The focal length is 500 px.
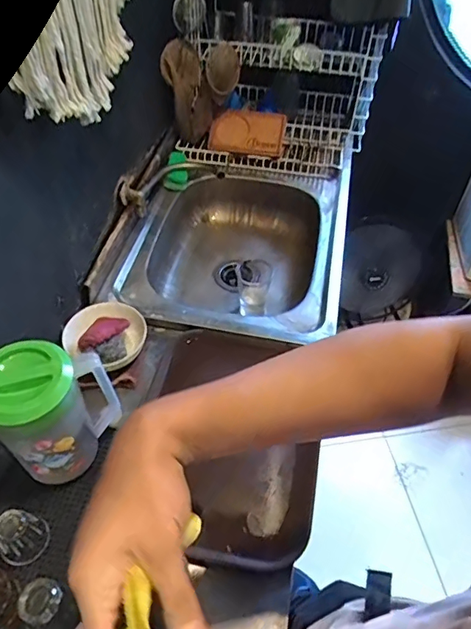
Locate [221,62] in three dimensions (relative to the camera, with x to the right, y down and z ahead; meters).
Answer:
(-0.034, -0.623, 1.229)

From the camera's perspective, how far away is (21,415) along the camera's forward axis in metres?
0.62

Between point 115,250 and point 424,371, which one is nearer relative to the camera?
point 424,371

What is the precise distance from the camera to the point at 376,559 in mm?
1495

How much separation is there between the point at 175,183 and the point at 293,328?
0.53m

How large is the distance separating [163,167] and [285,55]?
405 millimetres

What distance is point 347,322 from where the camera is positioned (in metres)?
1.82

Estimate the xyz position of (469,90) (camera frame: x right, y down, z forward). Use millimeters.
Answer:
(652, -623, 1387)

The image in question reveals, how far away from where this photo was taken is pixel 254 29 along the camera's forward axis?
1.32 metres

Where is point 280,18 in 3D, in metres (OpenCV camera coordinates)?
(0.113, -0.751, 1.263)

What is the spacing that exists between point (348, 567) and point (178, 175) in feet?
4.05

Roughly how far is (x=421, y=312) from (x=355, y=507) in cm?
82.0

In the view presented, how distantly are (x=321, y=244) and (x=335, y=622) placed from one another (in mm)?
831

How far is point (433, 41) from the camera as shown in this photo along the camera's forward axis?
4.446 feet

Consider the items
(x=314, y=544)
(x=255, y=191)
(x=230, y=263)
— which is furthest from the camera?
(x=314, y=544)

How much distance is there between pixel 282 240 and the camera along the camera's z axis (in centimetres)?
129.9

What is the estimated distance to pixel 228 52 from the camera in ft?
4.06

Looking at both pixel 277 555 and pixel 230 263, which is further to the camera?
pixel 230 263

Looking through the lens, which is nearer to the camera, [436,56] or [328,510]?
[436,56]

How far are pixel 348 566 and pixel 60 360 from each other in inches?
48.56

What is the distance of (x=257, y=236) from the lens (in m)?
1.30

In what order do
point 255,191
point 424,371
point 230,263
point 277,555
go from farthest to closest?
1. point 255,191
2. point 230,263
3. point 277,555
4. point 424,371

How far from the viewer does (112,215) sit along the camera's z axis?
1.04 metres
